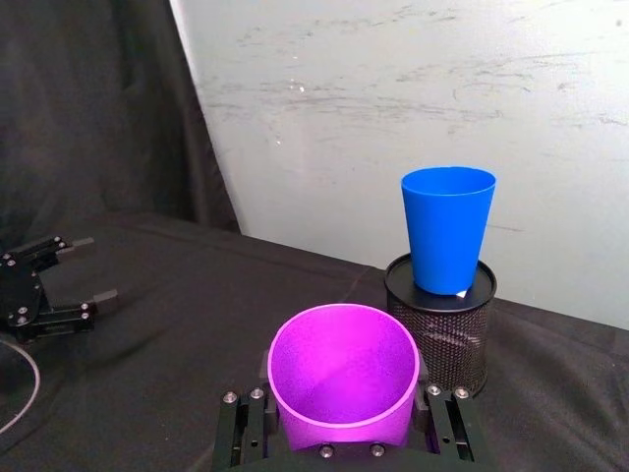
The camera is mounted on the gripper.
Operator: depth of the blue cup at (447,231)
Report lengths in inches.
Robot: About 10.1 inches.
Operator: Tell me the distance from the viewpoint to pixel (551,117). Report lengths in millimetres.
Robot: 544 millimetres from the camera.
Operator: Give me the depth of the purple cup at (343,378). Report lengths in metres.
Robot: Approximately 0.169 metres.
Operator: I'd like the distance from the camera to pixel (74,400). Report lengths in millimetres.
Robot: Roughly 360 millimetres from the viewpoint.
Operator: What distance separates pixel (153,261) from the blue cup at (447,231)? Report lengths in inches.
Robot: I get 18.6 inches.
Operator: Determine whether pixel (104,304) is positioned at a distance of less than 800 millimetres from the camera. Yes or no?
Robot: Yes.
